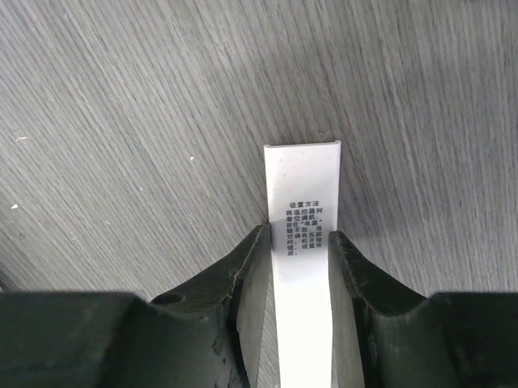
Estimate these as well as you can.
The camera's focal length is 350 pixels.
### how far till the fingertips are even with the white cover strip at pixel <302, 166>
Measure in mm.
13 millimeters.

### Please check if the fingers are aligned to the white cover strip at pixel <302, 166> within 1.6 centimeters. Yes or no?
No.

